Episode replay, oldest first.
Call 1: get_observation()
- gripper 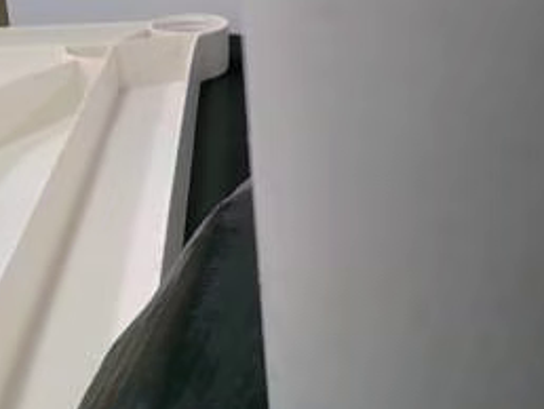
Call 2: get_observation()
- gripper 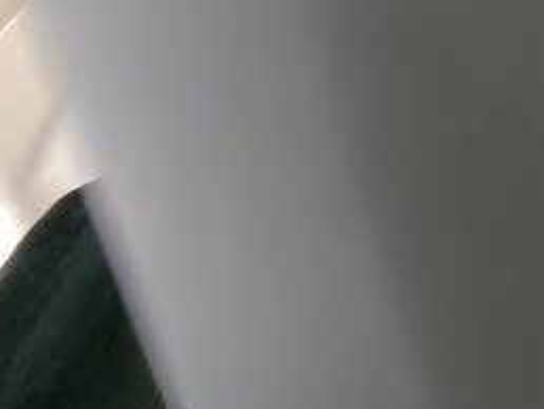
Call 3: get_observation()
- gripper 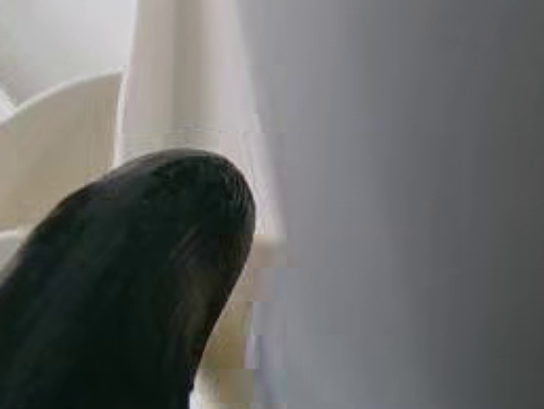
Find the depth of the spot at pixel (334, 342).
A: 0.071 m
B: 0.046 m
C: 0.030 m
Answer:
A: 0.071 m
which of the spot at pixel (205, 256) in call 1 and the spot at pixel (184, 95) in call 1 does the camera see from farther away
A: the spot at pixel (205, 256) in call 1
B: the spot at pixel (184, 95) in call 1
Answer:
B: the spot at pixel (184, 95) in call 1
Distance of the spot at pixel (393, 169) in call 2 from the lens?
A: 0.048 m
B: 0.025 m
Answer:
A: 0.048 m
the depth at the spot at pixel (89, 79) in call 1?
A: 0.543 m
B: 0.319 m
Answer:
A: 0.543 m
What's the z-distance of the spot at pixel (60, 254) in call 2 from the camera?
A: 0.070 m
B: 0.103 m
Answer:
A: 0.070 m
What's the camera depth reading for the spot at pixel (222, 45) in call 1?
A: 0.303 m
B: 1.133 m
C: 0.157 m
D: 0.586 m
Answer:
D: 0.586 m
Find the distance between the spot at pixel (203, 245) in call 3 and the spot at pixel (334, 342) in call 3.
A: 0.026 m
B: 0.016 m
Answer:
B: 0.016 m
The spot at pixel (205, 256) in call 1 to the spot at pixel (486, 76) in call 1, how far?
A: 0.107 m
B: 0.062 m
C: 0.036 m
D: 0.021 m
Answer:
C: 0.036 m
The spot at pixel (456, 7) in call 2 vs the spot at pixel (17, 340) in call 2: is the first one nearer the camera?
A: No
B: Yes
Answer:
B: Yes
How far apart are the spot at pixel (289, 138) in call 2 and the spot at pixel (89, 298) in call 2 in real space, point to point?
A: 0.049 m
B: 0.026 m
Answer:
B: 0.026 m
